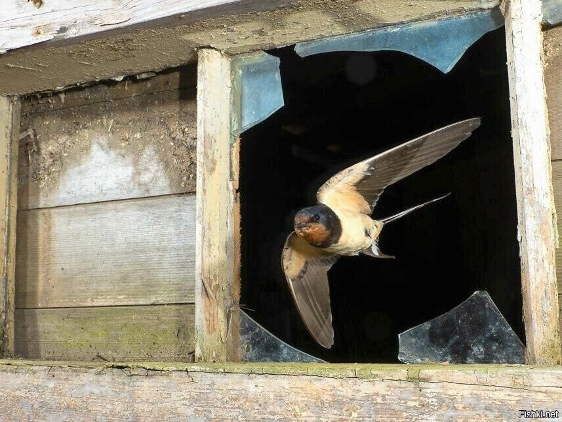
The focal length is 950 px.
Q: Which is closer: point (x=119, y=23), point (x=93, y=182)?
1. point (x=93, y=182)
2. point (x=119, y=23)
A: 2. point (x=119, y=23)
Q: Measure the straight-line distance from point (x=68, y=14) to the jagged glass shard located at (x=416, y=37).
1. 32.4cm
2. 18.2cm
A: 1. 32.4cm
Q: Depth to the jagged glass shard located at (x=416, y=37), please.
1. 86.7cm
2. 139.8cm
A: 1. 86.7cm
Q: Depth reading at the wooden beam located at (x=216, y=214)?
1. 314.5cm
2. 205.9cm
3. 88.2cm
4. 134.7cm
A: 3. 88.2cm
